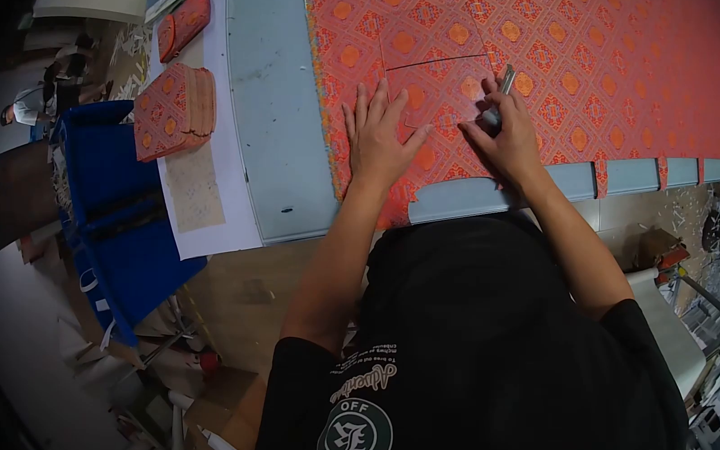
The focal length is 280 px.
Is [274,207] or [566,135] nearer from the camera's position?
[566,135]

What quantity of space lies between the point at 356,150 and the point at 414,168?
0.328 ft

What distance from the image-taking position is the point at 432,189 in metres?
0.441

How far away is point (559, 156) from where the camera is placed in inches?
14.48

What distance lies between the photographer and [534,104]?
0.359 meters

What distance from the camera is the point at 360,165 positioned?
0.411 meters

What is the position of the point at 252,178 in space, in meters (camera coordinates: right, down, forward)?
(-0.215, -0.093, 0.519)

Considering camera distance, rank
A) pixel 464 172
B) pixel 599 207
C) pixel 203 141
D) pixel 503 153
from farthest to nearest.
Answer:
pixel 599 207 > pixel 203 141 > pixel 464 172 > pixel 503 153

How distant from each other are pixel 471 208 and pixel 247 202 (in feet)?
1.405

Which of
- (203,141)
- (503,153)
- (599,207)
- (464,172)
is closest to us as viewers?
(503,153)

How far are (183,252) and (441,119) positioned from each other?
0.700 meters

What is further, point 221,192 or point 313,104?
point 221,192

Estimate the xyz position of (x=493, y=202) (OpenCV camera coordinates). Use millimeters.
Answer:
(222, -39, 425)

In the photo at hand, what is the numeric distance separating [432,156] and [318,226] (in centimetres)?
24.0

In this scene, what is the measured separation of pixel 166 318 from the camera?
1930 mm

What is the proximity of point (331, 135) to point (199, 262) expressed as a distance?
1849 millimetres

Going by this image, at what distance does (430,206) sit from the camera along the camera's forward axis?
1.464ft

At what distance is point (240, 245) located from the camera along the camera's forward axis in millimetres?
575

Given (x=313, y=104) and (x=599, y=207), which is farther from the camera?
(x=599, y=207)

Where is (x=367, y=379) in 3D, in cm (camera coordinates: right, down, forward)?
(0.3, 12.8, 20.5)

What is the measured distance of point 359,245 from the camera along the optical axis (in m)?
0.392

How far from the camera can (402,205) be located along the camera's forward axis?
0.454 m

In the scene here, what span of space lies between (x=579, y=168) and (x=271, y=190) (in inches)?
22.48
